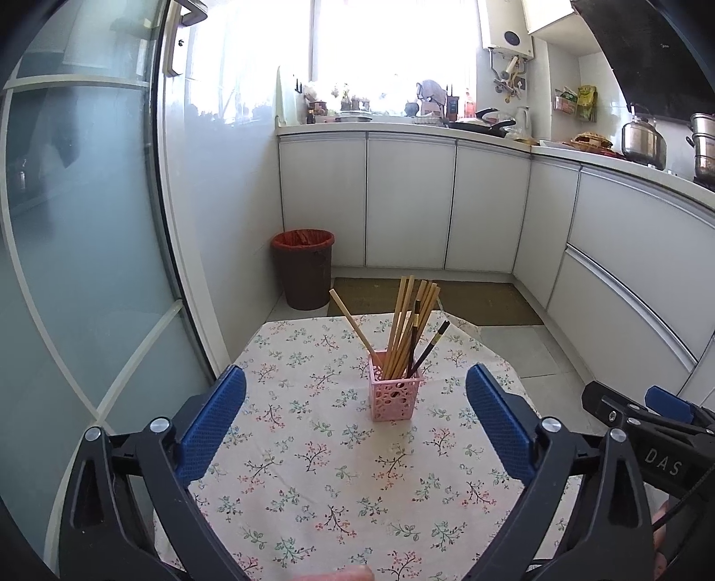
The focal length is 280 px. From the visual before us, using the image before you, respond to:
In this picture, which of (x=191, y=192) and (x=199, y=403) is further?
(x=191, y=192)

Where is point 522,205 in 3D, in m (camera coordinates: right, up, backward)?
(0.827, 0.434, -1.152)

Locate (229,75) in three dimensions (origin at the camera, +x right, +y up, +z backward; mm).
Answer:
(-384, 651, -567)

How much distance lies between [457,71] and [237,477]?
2.212 meters

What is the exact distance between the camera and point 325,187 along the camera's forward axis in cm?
119.0

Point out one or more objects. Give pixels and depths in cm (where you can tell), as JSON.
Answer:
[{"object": "cluttered counter", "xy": [402, 127], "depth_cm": 102.2}, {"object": "frosted glass door", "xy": [80, 223]}, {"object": "bright window", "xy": [393, 40]}, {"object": "red-lined bin", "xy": [304, 267], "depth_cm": 108.5}]

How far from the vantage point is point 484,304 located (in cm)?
122.9

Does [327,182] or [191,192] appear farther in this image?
[327,182]

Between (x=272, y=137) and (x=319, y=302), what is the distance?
0.761 metres

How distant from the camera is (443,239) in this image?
4.213ft

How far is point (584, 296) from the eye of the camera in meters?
0.745

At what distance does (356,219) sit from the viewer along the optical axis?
1.260m

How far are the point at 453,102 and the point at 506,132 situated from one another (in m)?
0.443

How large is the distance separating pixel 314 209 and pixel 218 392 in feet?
4.077

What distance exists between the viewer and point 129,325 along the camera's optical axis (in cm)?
28.4

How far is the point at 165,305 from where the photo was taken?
0.372 meters

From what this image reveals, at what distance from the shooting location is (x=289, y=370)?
1.745 ft

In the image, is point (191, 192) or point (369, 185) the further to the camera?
point (369, 185)
